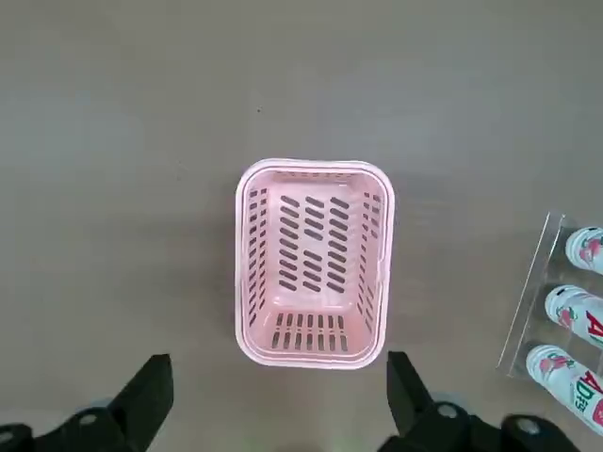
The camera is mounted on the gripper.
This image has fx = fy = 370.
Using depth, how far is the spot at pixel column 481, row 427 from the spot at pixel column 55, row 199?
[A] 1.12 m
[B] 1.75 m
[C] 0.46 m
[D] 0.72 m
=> D
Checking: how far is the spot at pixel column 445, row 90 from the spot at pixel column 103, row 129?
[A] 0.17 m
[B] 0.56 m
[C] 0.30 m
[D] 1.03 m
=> B
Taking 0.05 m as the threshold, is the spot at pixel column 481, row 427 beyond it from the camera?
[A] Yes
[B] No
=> A
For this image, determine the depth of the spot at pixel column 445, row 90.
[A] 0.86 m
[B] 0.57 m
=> B
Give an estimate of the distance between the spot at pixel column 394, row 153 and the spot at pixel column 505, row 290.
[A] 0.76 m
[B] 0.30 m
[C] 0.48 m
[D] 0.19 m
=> B
